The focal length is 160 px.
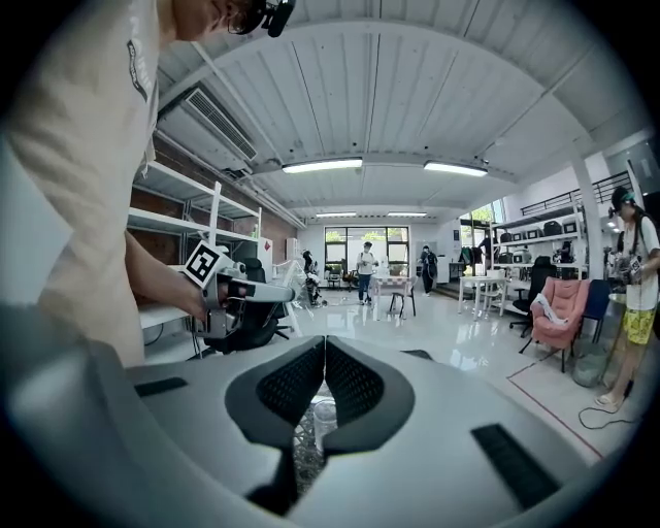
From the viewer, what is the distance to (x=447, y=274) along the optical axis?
194.36 inches

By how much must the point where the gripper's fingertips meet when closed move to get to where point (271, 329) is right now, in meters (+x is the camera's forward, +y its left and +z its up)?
(1.243, 0.534, -0.581)

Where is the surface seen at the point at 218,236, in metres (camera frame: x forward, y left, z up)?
(1.871, 1.530, 0.349)

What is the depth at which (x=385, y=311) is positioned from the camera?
128.31 inches

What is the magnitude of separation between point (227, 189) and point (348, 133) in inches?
91.49

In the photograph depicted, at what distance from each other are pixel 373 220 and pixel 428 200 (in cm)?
170.8

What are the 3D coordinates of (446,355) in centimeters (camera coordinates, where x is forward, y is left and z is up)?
(147.2, -142.1, -113.8)

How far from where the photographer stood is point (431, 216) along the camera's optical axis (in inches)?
177.12

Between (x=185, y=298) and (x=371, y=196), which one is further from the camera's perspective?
(x=371, y=196)

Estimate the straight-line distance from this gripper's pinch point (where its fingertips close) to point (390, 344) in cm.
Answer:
227.9

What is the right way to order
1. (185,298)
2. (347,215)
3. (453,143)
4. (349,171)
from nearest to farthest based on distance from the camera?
(185,298)
(453,143)
(349,171)
(347,215)

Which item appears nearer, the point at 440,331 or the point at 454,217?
the point at 440,331

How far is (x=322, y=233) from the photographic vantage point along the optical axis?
4.947m

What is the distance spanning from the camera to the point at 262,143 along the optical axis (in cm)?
199.4

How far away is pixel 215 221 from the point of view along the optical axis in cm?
153.9

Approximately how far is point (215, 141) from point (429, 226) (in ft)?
19.113

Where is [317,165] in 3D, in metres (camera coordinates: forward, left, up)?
(2.097, 0.182, 1.432)

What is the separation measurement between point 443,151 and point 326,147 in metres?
1.970

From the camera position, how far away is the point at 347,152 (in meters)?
2.306

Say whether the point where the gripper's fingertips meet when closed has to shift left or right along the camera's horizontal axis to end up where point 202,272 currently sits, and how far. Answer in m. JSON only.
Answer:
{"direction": "left", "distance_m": 0.198}

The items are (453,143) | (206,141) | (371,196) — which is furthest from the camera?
(371,196)

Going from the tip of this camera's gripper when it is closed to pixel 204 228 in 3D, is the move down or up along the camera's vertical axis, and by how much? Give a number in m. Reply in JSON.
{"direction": "up", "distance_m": 0.421}

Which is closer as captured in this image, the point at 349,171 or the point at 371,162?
the point at 371,162

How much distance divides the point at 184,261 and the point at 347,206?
397.6cm

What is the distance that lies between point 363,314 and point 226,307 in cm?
325.8

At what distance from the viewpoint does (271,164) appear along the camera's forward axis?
2.492 m

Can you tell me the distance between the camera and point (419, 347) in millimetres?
1767
